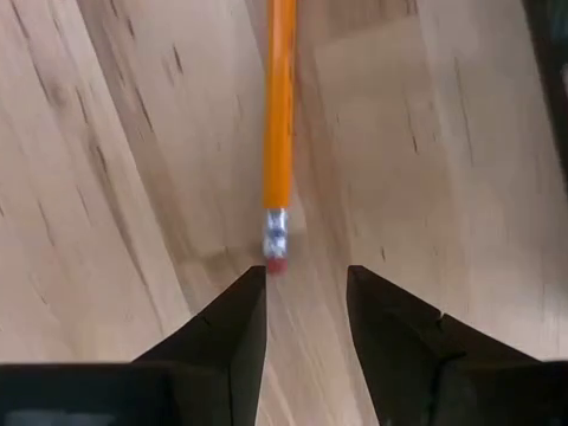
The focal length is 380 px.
In the tool frame, what is the left/right and up/down move toward the yellow-orange pencil @ x=281, y=64 (m)? A rough figure will do.

Left 0.01 meters; up 0.06 meters

